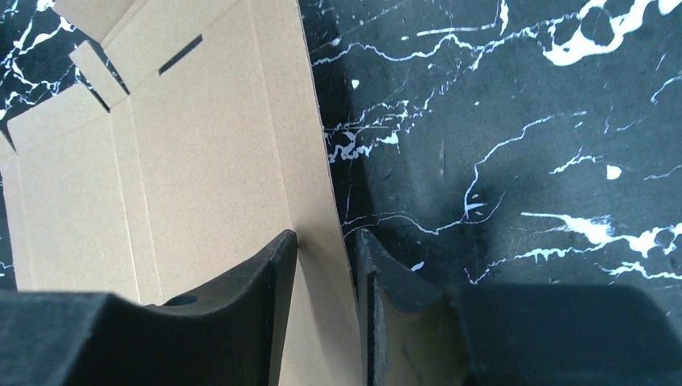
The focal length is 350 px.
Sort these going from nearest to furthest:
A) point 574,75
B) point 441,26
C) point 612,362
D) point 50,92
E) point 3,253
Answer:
point 612,362 < point 574,75 < point 441,26 < point 50,92 < point 3,253

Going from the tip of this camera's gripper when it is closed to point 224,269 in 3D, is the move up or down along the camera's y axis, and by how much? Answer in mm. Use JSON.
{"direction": "down", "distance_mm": 26}

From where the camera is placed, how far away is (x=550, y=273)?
155mm

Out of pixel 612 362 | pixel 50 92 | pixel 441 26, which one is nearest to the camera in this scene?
pixel 612 362

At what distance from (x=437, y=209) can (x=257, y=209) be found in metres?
0.097

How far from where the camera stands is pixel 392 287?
8.2 centimetres

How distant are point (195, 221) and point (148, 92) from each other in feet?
0.303

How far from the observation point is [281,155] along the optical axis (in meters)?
0.187

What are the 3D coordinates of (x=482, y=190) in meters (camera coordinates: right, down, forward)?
(0.067, -0.003, 0.165)

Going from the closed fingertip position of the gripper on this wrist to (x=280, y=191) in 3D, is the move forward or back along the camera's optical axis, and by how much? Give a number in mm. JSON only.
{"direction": "forward", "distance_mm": 38}

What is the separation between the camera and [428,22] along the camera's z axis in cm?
17.3

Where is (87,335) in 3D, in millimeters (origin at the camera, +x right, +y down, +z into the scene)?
(-23, 12, 31)

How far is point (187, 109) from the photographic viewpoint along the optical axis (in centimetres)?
21.2

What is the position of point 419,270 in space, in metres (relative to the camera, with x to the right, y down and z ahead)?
(0.039, 0.038, 0.177)

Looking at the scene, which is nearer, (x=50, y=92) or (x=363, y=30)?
(x=363, y=30)

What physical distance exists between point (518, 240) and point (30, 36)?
0.408 metres

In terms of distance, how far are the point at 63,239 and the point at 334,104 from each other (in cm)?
25.1

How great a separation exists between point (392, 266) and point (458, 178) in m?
0.087

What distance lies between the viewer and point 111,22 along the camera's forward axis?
0.227 metres

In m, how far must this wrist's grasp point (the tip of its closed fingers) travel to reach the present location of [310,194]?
0.037

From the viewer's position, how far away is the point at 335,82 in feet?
0.630

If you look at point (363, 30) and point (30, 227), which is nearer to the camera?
point (363, 30)

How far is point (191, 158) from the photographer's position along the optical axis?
0.214 meters

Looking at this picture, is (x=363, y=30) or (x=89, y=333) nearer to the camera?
(x=89, y=333)

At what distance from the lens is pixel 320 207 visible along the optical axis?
17.8 cm

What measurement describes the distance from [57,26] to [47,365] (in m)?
0.363

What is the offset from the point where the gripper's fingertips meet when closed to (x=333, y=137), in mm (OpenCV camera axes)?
(3, -50, 44)
